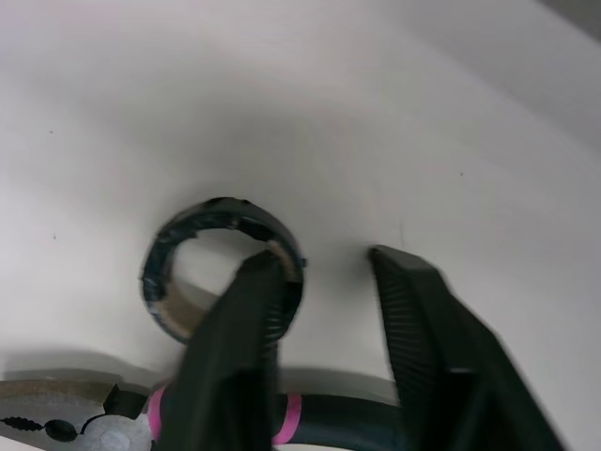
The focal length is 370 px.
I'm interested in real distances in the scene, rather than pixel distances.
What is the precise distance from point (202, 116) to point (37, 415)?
0.345 feet

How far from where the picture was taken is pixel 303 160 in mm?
100

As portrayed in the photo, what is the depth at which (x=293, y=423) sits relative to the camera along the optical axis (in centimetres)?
11.6

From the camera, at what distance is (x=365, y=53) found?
0.090 metres

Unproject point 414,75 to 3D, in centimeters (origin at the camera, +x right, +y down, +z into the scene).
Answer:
(2.9, -3.8, 9.1)

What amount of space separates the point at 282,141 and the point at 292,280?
37mm

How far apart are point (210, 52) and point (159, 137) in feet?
0.084

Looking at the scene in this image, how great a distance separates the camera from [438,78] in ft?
0.298

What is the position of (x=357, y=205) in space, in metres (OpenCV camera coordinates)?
(0.017, -0.007, 0.104)

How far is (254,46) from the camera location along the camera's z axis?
9.1 cm

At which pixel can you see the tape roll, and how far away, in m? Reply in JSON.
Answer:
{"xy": [220, 268], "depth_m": 0.105}

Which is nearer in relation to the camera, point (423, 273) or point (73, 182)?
point (423, 273)

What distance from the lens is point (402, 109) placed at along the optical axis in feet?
0.312

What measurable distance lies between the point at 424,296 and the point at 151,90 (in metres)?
0.082

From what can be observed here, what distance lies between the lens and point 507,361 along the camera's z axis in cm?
6.4

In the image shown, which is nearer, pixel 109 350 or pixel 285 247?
pixel 285 247

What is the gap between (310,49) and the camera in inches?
3.56

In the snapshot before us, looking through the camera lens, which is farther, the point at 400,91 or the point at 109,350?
the point at 109,350
